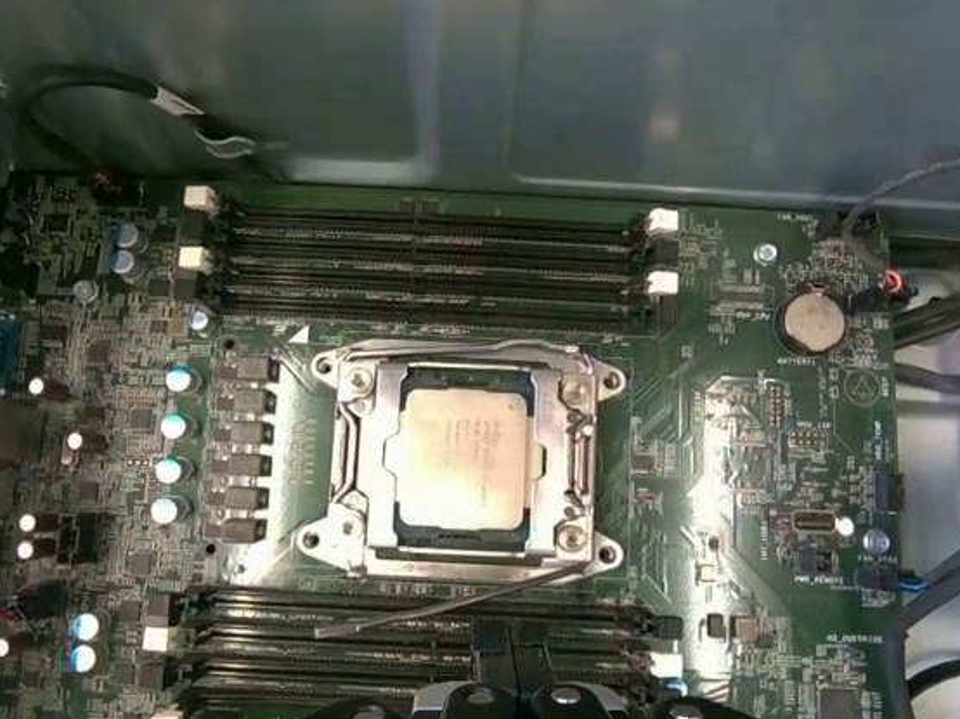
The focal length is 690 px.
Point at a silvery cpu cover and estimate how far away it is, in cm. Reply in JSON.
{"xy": [369, 466], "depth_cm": 21.5}
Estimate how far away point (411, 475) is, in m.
0.214
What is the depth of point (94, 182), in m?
0.221
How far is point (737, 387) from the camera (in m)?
0.227
